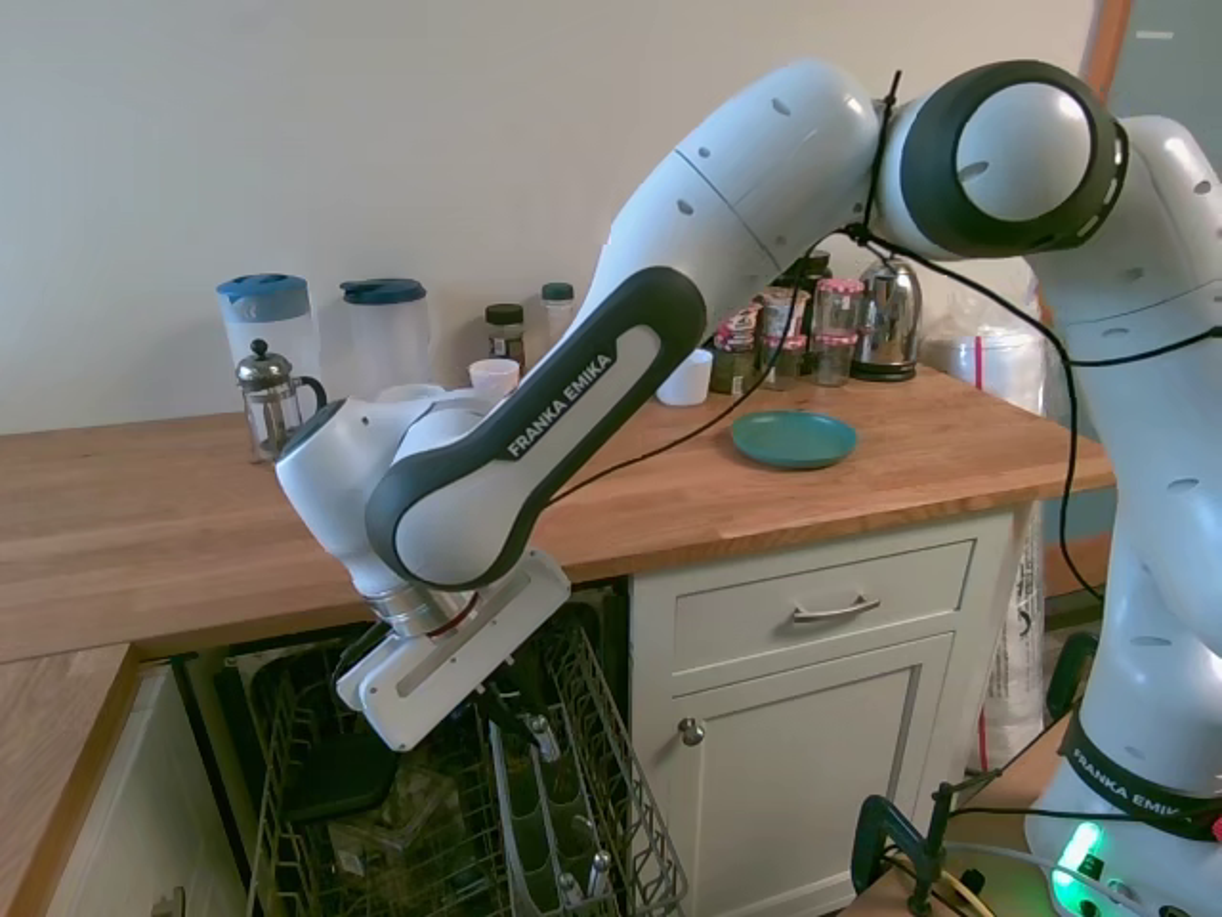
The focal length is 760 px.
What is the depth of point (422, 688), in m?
0.61
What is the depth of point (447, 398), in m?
0.56
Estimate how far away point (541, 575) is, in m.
0.66
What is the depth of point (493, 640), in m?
0.64
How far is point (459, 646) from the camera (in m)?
0.62
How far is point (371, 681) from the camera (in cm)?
58.3
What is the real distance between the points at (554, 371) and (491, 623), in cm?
27.9
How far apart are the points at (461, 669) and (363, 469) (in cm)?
19.4
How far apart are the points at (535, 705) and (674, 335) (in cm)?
38.8
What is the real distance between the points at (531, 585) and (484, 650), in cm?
6.7
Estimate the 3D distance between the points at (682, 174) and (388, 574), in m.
0.35
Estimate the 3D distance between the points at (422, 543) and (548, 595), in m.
0.23
